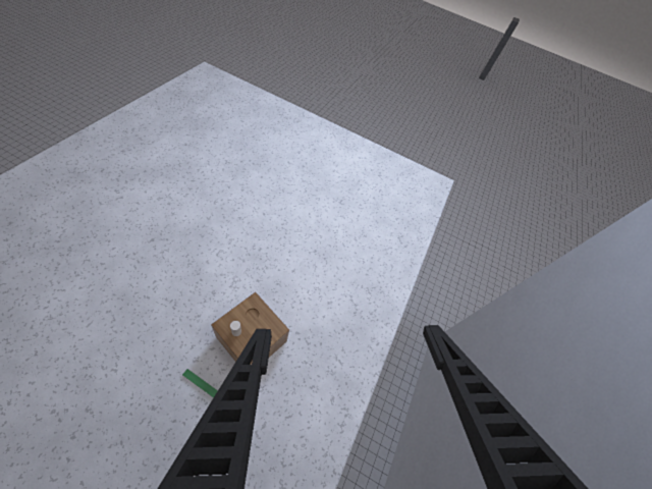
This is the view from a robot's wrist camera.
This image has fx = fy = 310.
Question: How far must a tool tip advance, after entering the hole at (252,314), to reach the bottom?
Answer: approximately 0.4 cm

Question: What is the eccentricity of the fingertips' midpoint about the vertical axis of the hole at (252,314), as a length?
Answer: approximately 12.4 cm

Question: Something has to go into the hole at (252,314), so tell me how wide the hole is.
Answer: approximately 1.8 cm

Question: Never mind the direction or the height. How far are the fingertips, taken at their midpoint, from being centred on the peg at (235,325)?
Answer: approximately 11.5 cm

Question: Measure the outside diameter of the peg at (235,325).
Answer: approximately 1.2 cm

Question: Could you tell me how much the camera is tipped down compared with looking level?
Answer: approximately 55 deg

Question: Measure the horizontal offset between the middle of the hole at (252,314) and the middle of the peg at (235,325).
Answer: approximately 3.0 cm

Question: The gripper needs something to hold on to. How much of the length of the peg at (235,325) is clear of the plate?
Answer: approximately 2.6 cm

